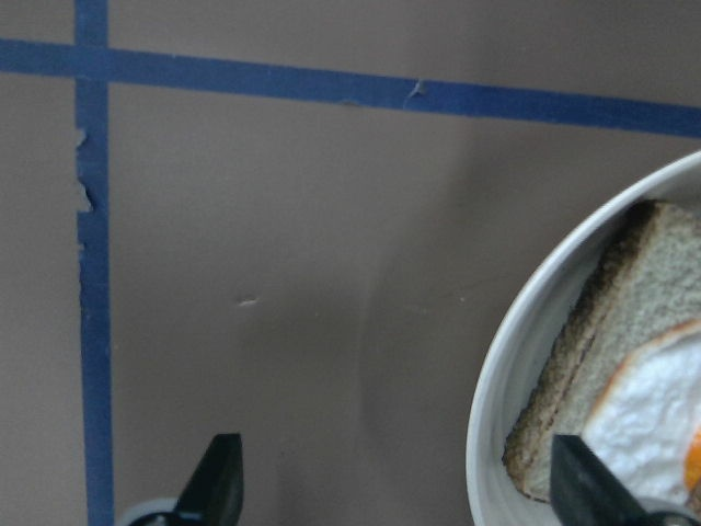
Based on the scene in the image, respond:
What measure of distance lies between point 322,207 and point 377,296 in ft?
0.119

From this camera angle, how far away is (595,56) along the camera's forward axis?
0.162 meters

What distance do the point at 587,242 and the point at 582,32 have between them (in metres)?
0.066

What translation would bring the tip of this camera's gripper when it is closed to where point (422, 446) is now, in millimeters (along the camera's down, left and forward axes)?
(11, -14, 32)

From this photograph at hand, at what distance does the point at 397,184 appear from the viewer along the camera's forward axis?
0.168 meters

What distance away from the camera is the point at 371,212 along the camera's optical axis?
0.169 meters

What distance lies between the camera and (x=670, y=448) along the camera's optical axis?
16.3 centimetres

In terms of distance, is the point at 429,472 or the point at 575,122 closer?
the point at 575,122

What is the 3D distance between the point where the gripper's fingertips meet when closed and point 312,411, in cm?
3.8

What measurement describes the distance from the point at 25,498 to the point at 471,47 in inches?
8.78

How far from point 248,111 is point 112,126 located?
0.042 metres

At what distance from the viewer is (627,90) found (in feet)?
0.541

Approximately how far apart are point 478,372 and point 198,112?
5.15 inches

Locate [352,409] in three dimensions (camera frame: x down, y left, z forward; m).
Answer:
(0.053, 0.000, 0.187)

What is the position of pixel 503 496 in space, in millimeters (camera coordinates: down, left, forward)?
(81, -52, 177)

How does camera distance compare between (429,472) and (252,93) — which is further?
(429,472)

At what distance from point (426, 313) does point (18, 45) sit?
15.3 cm

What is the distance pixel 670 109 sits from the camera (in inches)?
6.59

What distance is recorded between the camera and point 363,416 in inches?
7.38

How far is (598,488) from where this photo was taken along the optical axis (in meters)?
0.117

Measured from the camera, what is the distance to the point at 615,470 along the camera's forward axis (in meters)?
0.165

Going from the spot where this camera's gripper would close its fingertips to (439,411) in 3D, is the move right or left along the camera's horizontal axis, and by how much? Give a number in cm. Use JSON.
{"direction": "right", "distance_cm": 2.0}

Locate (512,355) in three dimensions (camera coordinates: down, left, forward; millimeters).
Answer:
(30, -53, 169)

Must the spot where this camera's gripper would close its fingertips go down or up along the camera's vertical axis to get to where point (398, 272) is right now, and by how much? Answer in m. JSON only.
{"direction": "up", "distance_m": 0.055}

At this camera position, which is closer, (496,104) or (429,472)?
(496,104)
